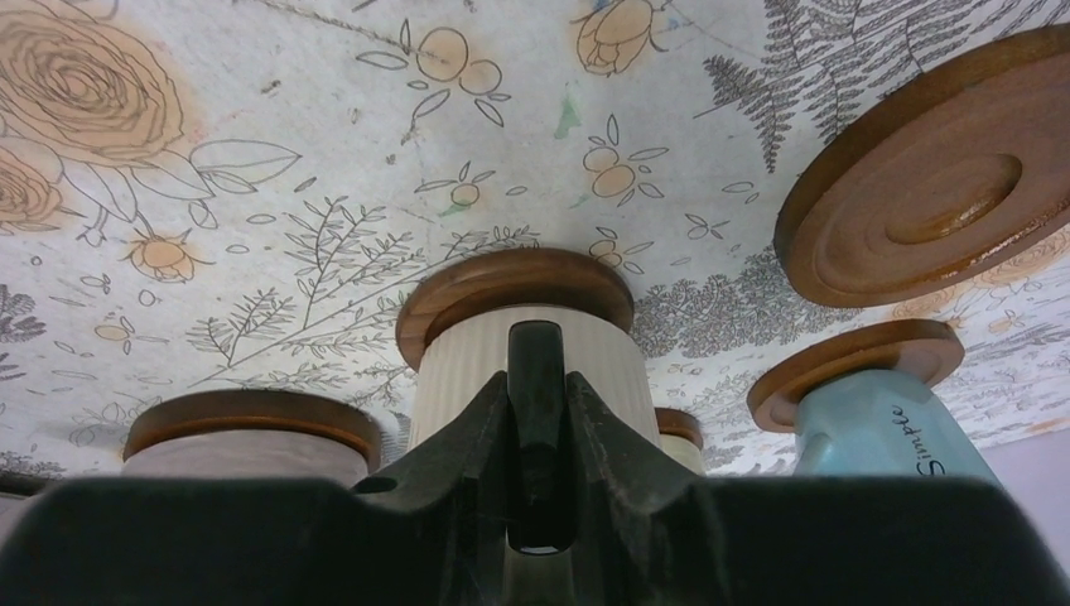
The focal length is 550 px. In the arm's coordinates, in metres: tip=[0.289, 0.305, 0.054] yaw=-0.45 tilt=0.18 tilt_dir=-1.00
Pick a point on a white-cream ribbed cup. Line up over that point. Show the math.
White-cream ribbed cup: at (466, 354)
Where the gripper would land: (518, 261)
Offset right in the image ≈ -0.020 m
Offset up in the image ≈ -0.019 m
Image right, in the arm's axes = (cos(yaw), sin(yaw)) = (cos(-0.45), sin(-0.45)) = (0.900, -0.435)
Image up, in the arm's axes = (-sin(yaw), cos(yaw)) = (0.435, 0.900)
Move = offset right × image right + offset up × image up = -0.020 × (0.900, -0.435) + (-0.019) × (0.435, 0.900) = (-0.026, -0.008) m
Target = tip + move = (0.289, 0.305) + (-0.026, -0.008) = (0.263, 0.297) m
Distance to move = √((-0.026)² + (-0.008)²) = 0.027 m
Already lined up (within 0.02 m)? 0.027 ≥ 0.02, so no
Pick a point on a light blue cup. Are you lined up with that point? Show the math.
Light blue cup: at (878, 428)
Where the gripper would land: (518, 261)
Offset right in the image ≈ 0.160 m
Offset up in the image ≈ -0.105 m
Image right, in the arm's axes = (cos(yaw), sin(yaw)) = (cos(-0.45), sin(-0.45)) = (0.900, -0.435)
Image up, in the arm's axes = (-sin(yaw), cos(yaw)) = (0.435, 0.900)
Move = offset right × image right + offset up × image up = 0.160 × (0.900, -0.435) + (-0.105) × (0.435, 0.900) = (0.098, -0.164) m
Target = tip + move = (0.289, 0.305) + (0.098, -0.164) = (0.387, 0.141) m
Distance to move = √(0.098² + (-0.164)²) = 0.191 m
Lined up (within 0.02 m)? 0.191 ≥ 0.02, so no
